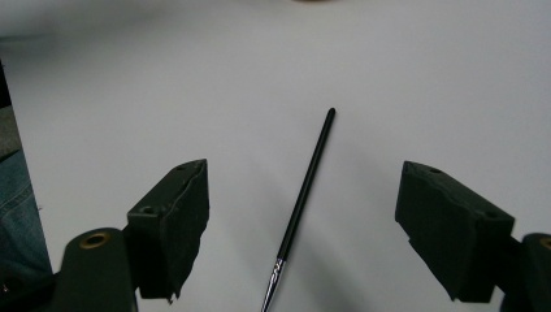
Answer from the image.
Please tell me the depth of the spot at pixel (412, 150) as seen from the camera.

18.6 centimeters

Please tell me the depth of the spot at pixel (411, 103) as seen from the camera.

20.7 centimeters

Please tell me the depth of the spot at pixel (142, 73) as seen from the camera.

26.6 centimeters

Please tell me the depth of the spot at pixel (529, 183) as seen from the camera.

16.4 centimeters

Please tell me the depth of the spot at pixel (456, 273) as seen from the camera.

7.3 centimeters

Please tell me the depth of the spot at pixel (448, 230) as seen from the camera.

7.6 centimeters

